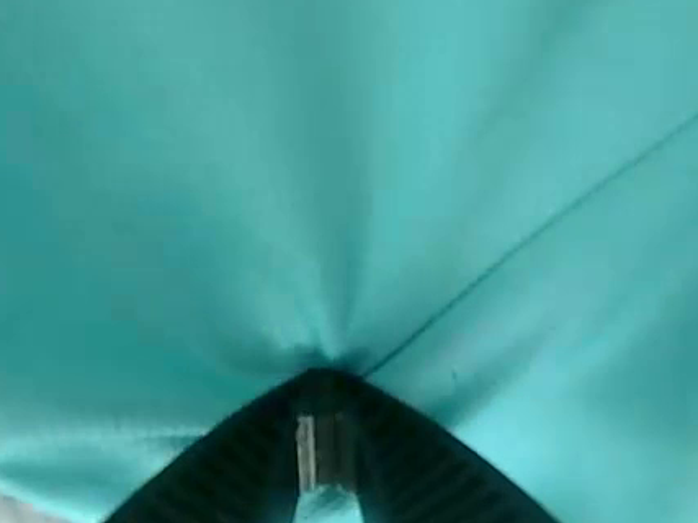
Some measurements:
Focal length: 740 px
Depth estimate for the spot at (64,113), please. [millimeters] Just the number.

100

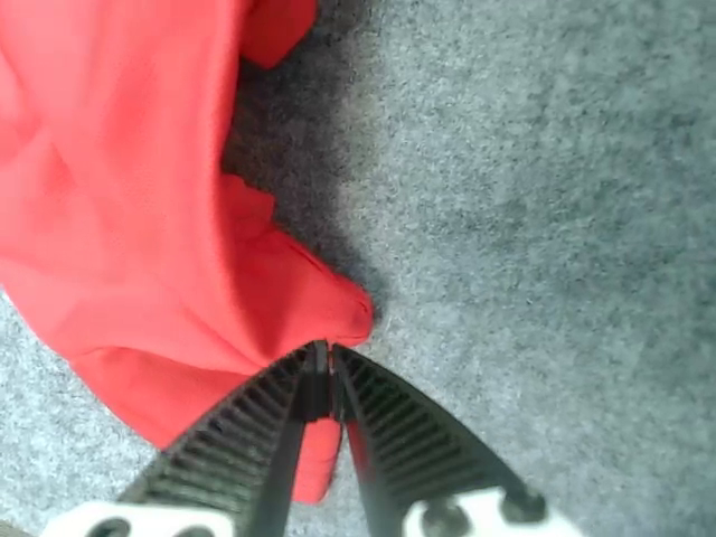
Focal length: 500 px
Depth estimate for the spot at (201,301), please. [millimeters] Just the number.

148

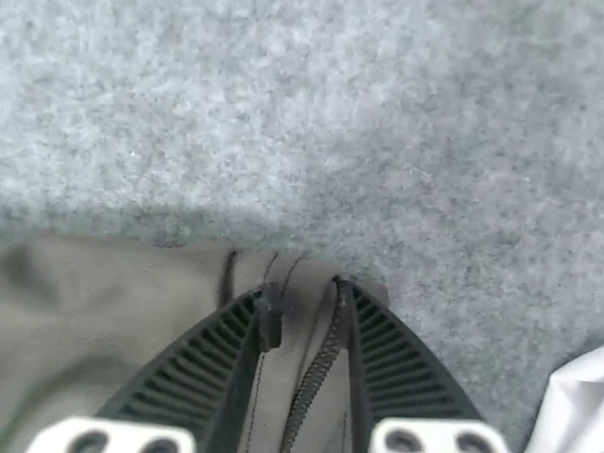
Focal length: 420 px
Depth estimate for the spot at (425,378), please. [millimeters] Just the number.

92

